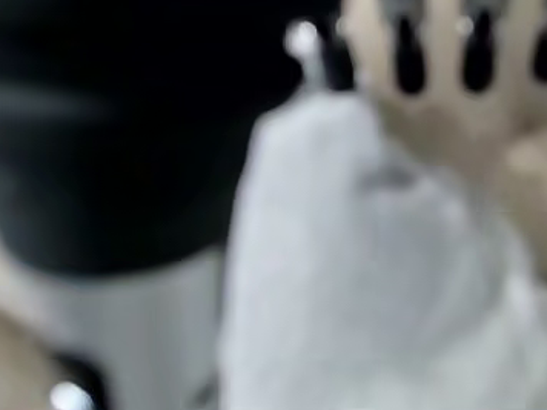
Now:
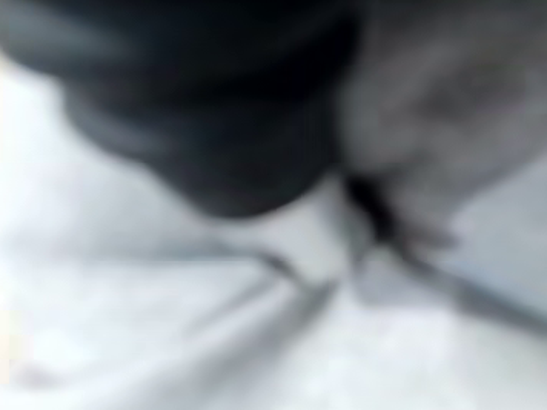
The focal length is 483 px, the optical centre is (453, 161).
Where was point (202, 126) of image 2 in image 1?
on the gripper
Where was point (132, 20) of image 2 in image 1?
on the gripper
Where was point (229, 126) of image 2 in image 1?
on the gripper
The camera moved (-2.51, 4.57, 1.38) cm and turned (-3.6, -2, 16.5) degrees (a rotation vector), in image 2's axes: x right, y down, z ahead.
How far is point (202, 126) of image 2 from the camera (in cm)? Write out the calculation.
Same point in image 1: it moves with the camera, so can't triangulate
Estimated depth ≈ 6.2 cm
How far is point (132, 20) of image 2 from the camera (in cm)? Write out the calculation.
Same point in image 1: it moves with the camera, so can't triangulate
Estimated depth ≈ 4.9 cm
